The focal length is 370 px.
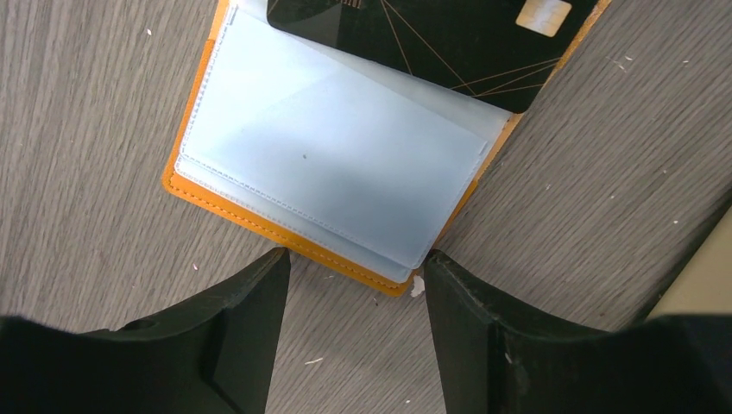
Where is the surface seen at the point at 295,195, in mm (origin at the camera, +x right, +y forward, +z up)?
(-23, 129, 6)

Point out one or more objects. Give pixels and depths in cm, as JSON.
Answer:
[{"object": "black credit card", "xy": [431, 43], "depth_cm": 10.4}]

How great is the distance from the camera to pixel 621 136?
12.5 centimetres

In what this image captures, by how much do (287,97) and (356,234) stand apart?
0.052m

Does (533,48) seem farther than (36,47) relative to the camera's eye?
No

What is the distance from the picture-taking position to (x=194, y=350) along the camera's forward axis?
0.067 metres

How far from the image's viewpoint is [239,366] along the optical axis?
0.297ft

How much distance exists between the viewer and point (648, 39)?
0.113 metres

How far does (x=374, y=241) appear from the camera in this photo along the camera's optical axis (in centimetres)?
13.4

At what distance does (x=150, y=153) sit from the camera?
14.3cm

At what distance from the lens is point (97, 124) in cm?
14.0

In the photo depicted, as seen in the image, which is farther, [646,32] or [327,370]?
[327,370]

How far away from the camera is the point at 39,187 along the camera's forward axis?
0.153 m

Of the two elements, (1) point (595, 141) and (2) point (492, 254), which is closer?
(1) point (595, 141)

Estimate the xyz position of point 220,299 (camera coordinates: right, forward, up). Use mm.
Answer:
(-34, 91, -21)

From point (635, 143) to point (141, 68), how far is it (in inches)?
6.82

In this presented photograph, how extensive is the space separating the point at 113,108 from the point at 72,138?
0.076 feet

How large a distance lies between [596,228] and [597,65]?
0.058m
